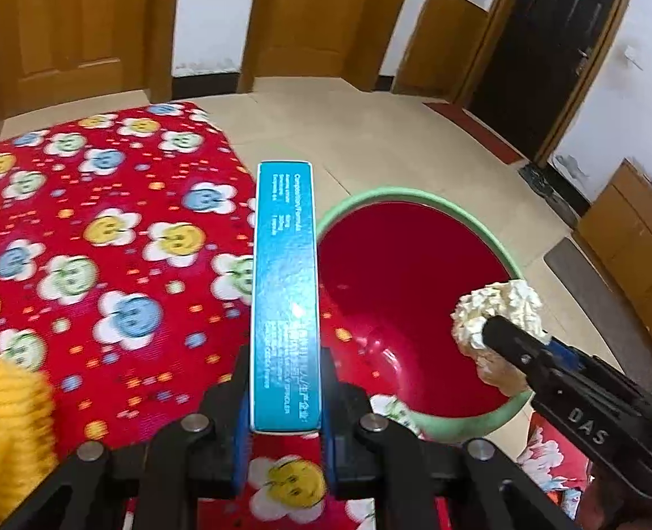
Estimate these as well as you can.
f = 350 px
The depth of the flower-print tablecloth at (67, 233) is 0.19 m.
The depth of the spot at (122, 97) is 1.35 m.
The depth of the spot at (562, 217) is 1.81 m.
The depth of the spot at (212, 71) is 1.43 m.
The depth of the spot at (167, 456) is 0.06 m.
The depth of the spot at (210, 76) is 1.45 m.
